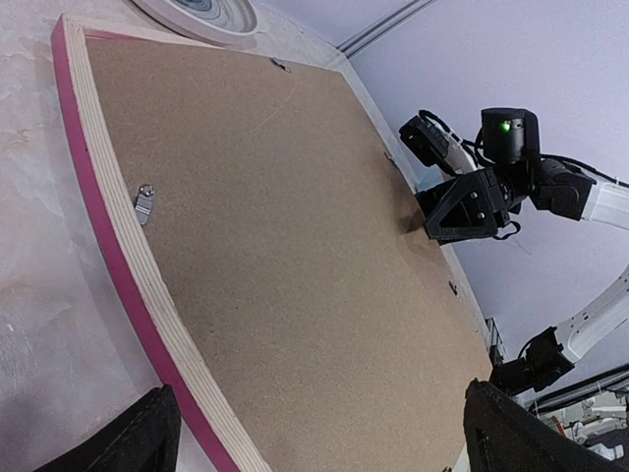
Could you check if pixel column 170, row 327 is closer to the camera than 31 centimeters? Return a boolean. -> True
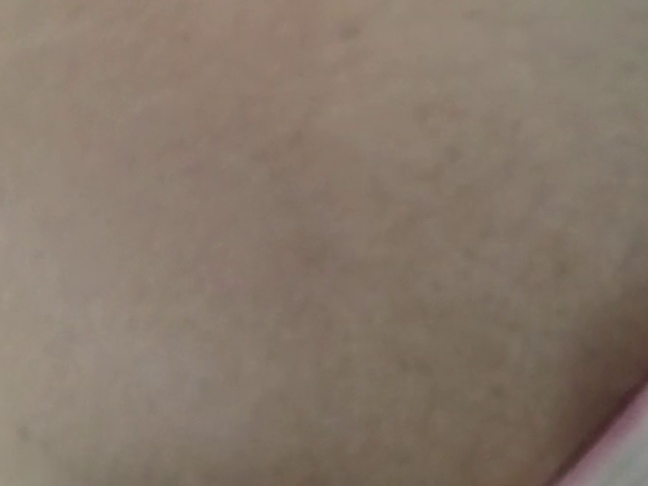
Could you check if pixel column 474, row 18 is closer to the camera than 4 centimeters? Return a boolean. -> False
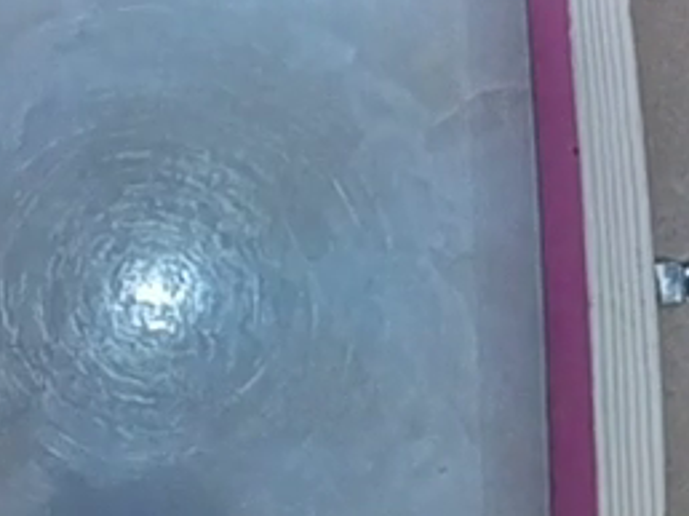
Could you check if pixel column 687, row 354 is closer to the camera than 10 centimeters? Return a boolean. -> False
